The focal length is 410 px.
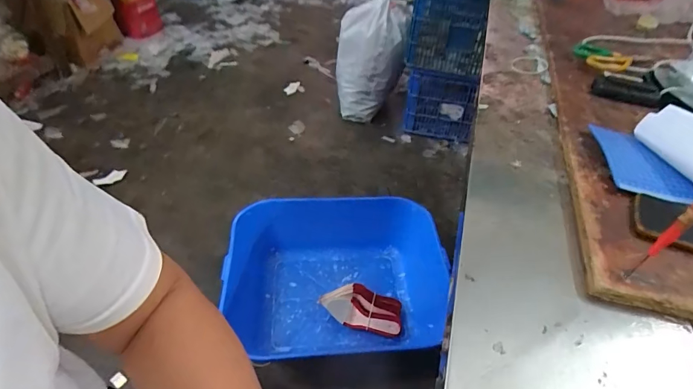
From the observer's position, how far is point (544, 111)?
26.60 inches

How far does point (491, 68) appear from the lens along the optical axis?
30.80 inches

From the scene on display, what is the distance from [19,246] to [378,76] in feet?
5.983

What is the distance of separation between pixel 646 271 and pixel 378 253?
961 mm

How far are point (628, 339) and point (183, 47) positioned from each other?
7.811 feet

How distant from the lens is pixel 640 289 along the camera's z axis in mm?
383

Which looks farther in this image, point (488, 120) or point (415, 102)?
point (415, 102)

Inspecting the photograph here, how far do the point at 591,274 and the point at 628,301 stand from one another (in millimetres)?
41

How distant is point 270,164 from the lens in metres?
1.730

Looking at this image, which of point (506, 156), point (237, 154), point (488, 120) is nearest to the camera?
point (506, 156)

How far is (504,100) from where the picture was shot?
27.29 inches

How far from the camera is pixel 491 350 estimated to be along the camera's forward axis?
0.354 metres

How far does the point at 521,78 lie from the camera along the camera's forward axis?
0.761 meters

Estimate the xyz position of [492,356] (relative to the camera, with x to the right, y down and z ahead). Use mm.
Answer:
(132, 147, 350)

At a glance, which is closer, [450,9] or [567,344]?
[567,344]

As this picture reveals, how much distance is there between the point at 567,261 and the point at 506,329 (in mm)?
118

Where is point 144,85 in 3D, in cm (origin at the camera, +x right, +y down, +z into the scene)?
(-102.6, -55.4, 219.1)

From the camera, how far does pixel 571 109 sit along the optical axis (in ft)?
2.090

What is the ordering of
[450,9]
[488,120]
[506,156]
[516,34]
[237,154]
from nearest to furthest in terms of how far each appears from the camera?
1. [506,156]
2. [488,120]
3. [516,34]
4. [450,9]
5. [237,154]

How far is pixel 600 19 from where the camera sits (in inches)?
36.73

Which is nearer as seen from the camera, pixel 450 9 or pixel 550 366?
pixel 550 366

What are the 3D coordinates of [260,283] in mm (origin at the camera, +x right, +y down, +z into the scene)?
(-258, 274, 1240)

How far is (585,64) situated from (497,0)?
1.652 ft
